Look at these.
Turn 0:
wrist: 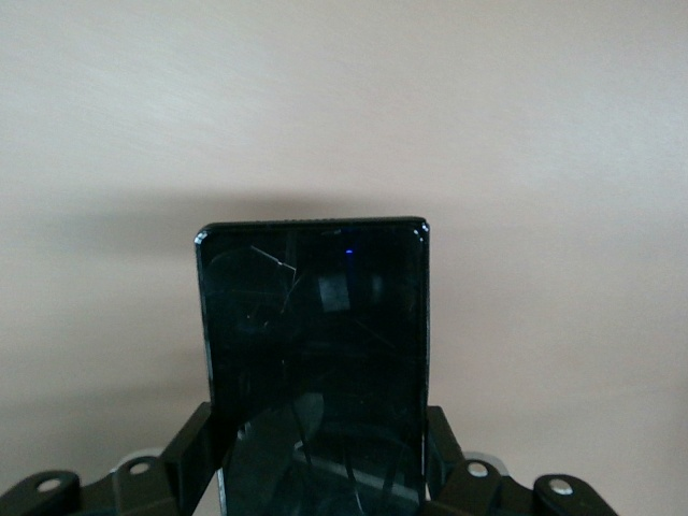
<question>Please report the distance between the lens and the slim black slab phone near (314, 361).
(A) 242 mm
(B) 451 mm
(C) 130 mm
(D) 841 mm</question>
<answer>C</answer>
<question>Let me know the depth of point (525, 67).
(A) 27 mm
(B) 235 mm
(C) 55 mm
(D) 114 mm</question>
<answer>B</answer>
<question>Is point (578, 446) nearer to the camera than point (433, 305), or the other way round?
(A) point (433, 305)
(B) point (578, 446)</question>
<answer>A</answer>
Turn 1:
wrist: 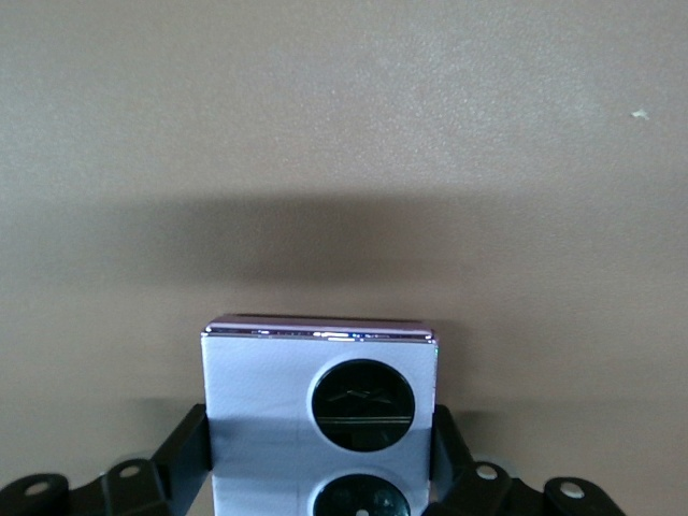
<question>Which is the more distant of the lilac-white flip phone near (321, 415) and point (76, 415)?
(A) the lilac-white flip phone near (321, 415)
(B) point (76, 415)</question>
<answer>B</answer>
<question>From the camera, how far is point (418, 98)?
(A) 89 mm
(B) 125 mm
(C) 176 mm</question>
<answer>B</answer>
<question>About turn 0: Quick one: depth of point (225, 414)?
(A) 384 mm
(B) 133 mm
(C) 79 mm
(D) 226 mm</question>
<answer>B</answer>
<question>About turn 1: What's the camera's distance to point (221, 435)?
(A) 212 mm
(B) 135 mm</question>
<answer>B</answer>
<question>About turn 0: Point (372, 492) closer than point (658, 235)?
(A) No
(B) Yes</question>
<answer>B</answer>
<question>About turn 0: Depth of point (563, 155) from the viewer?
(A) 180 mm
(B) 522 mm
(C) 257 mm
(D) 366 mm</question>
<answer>C</answer>
